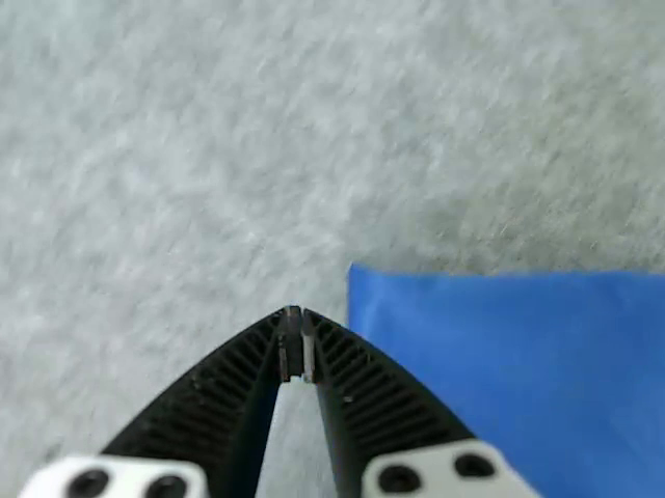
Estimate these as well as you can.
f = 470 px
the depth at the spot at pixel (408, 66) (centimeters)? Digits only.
19.7
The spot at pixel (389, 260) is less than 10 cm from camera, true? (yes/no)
no
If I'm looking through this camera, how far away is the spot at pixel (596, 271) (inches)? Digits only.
8.0
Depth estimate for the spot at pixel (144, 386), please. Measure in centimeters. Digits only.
22.7
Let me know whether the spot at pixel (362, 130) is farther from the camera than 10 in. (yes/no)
no
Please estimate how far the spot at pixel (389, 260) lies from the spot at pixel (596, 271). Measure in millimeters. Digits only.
88
